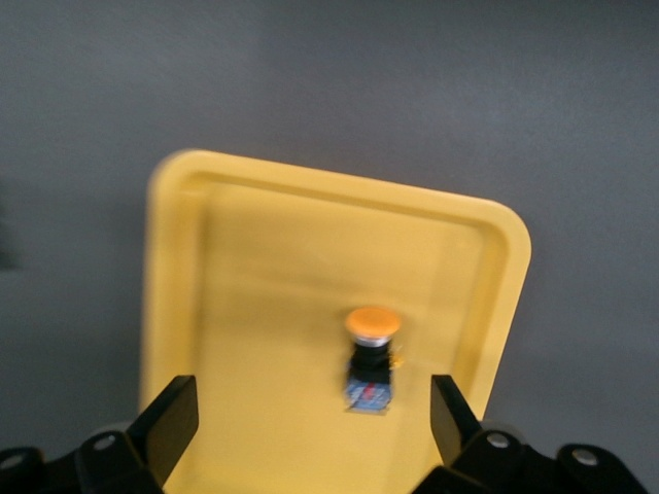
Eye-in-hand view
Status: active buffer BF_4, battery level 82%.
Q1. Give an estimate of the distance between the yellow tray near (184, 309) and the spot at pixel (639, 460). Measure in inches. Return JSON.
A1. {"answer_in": 15.6}

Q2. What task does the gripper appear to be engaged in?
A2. It appears to be picking up or placing a small object.

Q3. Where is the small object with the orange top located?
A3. It is in the yellow tray.

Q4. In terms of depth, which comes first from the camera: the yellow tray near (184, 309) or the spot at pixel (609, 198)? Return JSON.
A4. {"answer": "spot at pixel (609, 198)"}

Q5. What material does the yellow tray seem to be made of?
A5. The yellow tray seems to be made of plastic.

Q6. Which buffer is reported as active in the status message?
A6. BF_4

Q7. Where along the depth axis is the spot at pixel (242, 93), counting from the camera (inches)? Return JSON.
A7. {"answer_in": 11.5}

